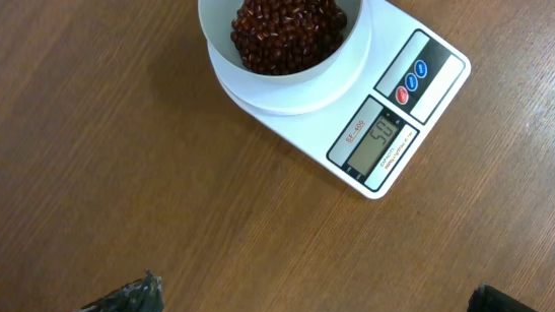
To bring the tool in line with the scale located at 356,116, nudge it right.
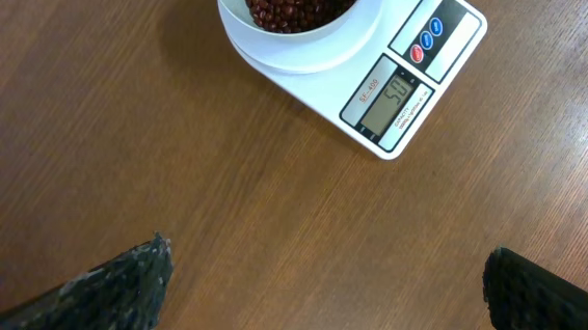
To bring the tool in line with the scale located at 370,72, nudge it right.
